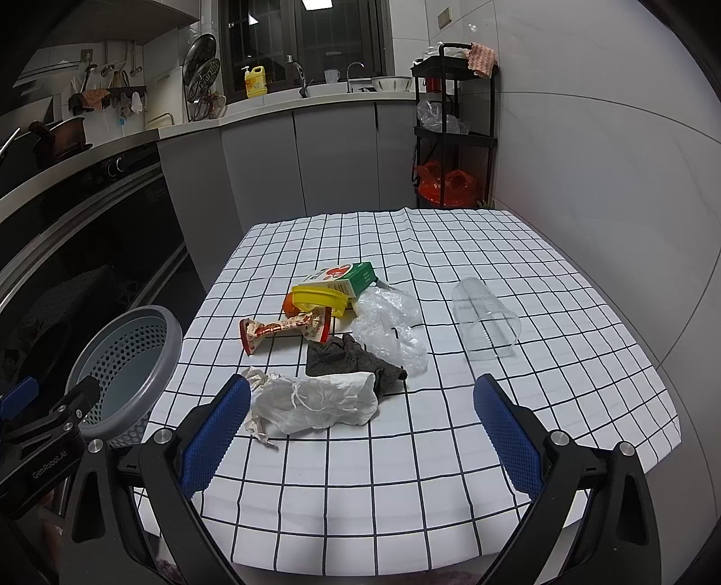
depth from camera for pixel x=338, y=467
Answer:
Somewhere near 213 millimetres.
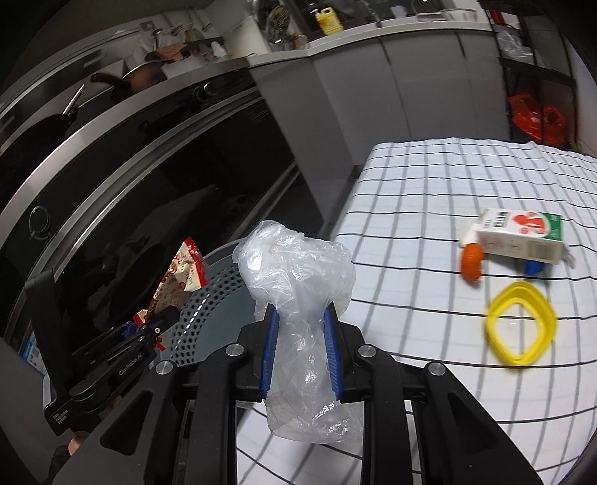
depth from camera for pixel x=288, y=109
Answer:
Somewhere near 696 millimetres.
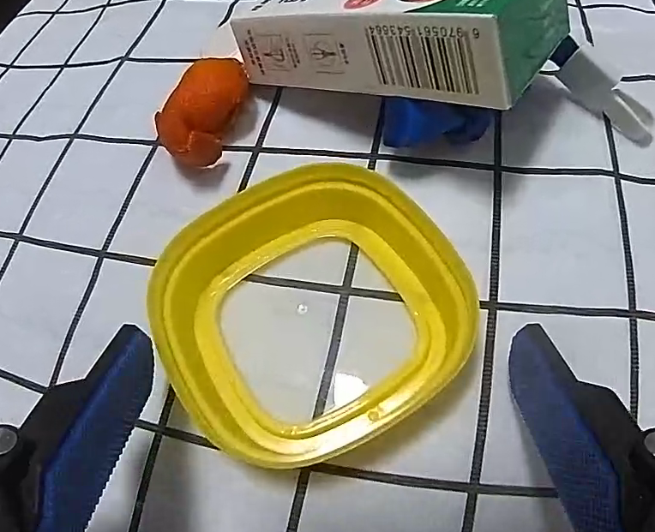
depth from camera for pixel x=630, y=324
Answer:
Somewhere near 122 millimetres.
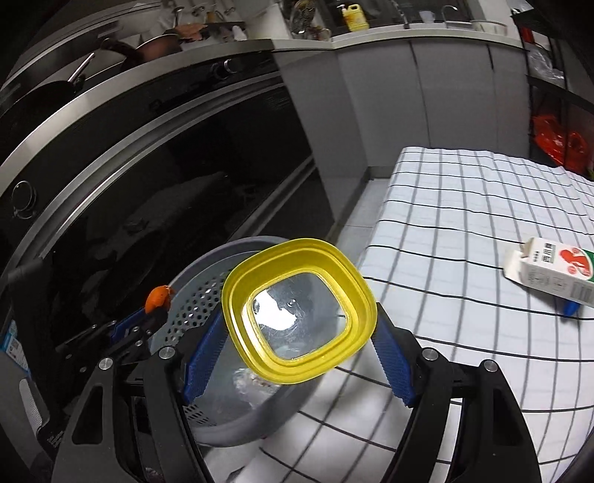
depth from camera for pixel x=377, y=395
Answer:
Somewhere near 142 millimetres.
